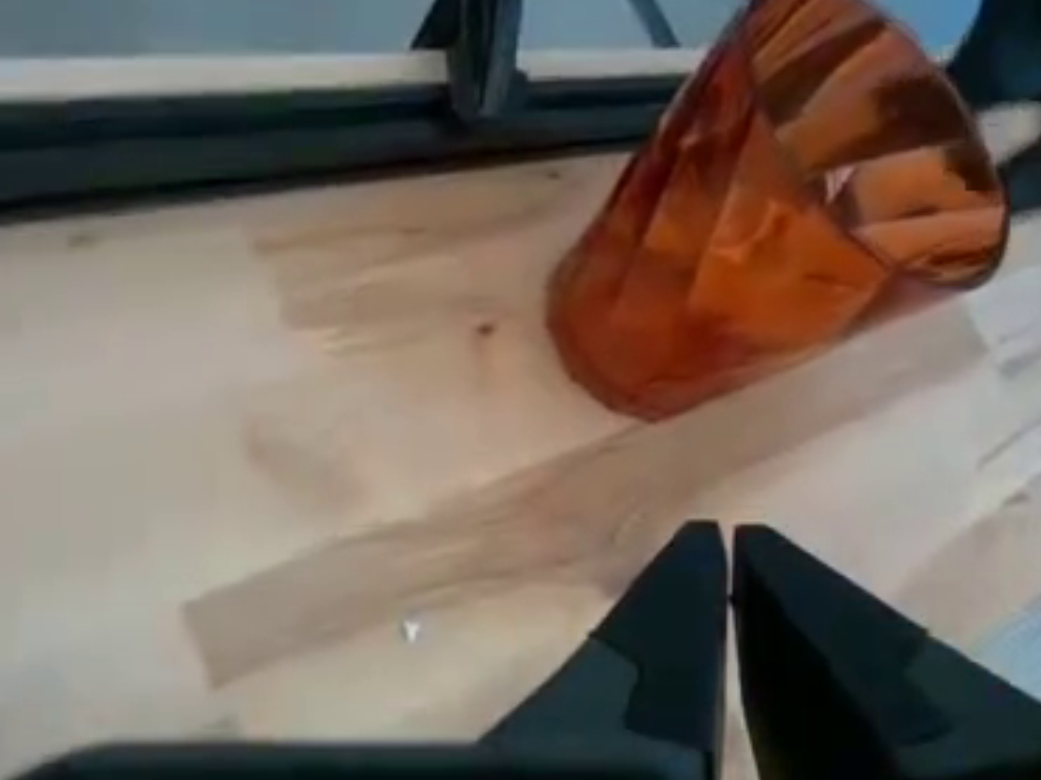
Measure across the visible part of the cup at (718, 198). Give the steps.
Physical span ~ 13.0 cm
Opposite edges: (552, 273), (955, 94)
Span in the image = sqrt((955 - 552)**2 + (273 - 94)**2) = 441 px
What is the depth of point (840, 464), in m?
0.337
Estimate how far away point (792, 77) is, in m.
0.258
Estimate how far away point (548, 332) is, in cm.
28.4
